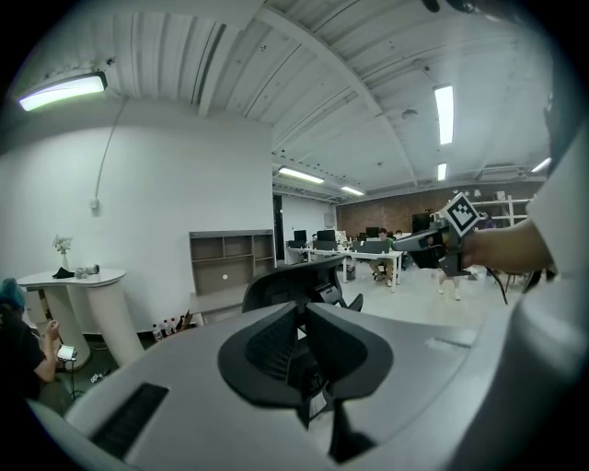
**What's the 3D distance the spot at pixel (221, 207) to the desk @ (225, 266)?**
around 65.3 centimeters

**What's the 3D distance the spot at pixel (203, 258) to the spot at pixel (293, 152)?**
around 258.9 centimeters

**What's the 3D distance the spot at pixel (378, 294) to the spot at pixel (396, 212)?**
around 356.0 centimeters

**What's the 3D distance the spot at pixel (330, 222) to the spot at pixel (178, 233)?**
around 581.1 centimeters

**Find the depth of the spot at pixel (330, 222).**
around 621.5 centimeters

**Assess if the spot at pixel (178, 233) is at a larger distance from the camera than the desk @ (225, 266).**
no

